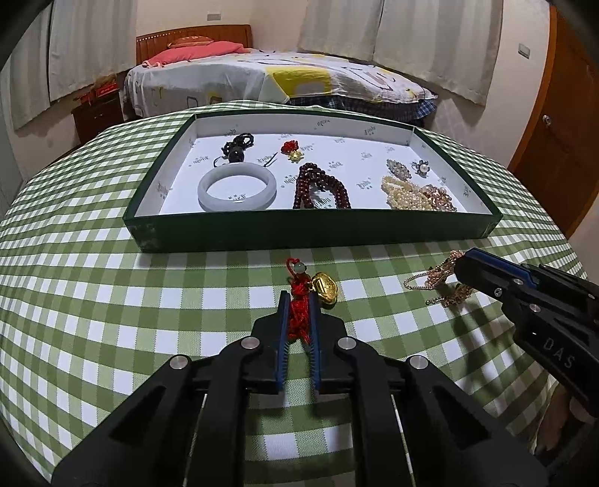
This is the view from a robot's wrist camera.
Query: what is distance of pixel (470,382) to the camera
Measure in centimeters.
Result: 9.7 cm
Query: Depth to pixel (180,399), please. Measure in centimeters.
Result: 5.0 cm
Query: Find the depth of pixel (385,167). Measure in centimeters.
Result: 25.6 cm
Query: Is the distance from the camera to pixel (407,61) smaller than the distance from the camera to pixel (106,199)? Yes or no?
Result: no
Query: What's the as-the-crow-flies distance from pixel (376,273) to pixel (180,399) (centimeters)?
Result: 13.7 cm
Query: depth of pixel (142,364)
Measure in centimeters.
Result: 9.2 cm
